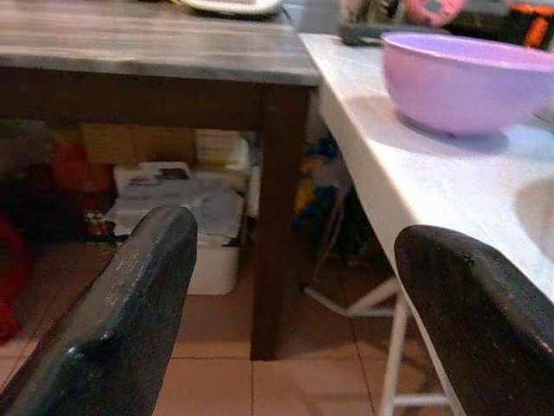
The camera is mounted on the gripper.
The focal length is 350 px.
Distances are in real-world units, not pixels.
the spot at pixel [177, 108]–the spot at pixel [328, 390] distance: 0.725 m.
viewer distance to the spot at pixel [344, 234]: 1.024 m.
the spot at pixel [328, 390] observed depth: 0.838 m.
